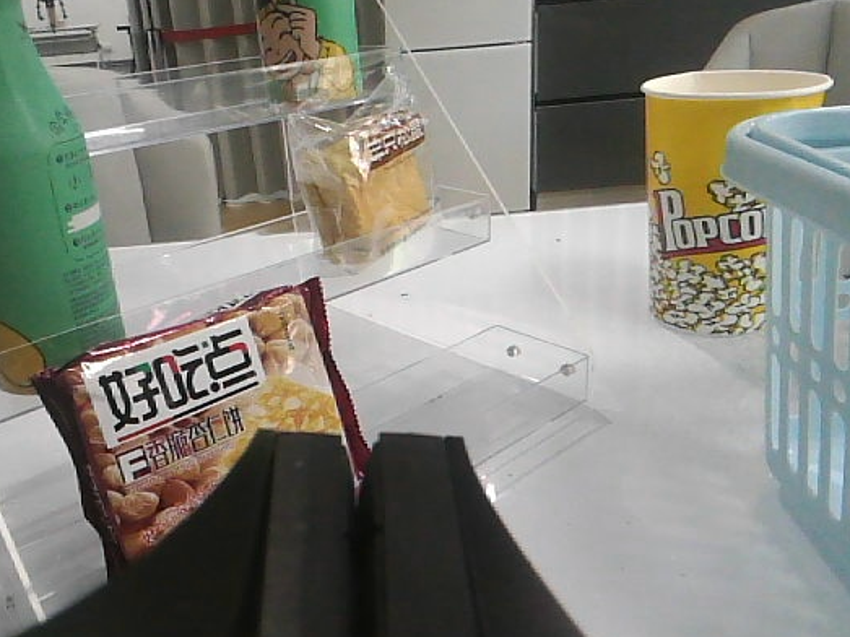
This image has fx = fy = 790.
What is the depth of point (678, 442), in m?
0.466
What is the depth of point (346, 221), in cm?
47.4
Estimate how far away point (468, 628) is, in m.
0.075
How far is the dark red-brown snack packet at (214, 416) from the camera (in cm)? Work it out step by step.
Real span ≈ 13.5 cm
Edge pixels: (76, 470), (337, 370)
Apparent span = √((337 − 76)² + (470 − 370)²) = 280 px
Depth = focal length × real span ÷ apparent span = 790 × 13.5 ÷ 280 = 38.1 cm
